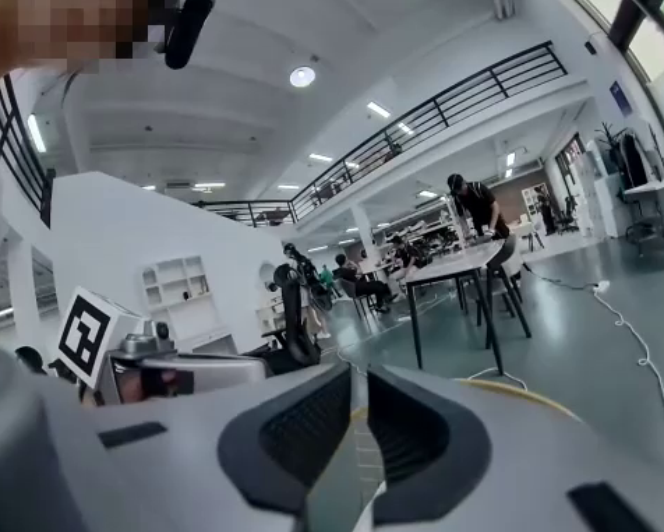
camera to the surface at [200, 306] distance pls
Use metres. No need to be exact. Digits only.
=> 2.7
camera to the surface at [205, 231] distance pls
Use metres. No need to be exact. Digits only.
=> 3.0
camera to the surface at [205, 266] distance pls
Use metres. No need to be exact. Digits only.
=> 2.9
